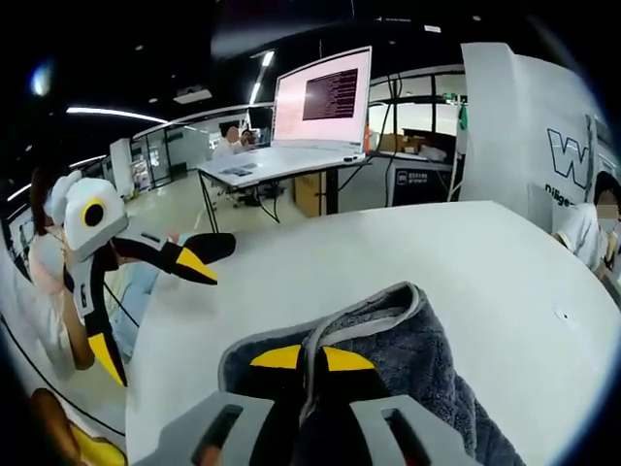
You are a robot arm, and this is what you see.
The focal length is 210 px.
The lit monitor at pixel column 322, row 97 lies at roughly 36.3 cm from the camera.
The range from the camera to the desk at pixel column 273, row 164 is 31.1 cm.
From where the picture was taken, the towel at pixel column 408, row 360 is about 12.2 cm away.
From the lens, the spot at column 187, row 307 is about 21.6 cm away.
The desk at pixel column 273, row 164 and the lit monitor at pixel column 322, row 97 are 22.1 cm apart.
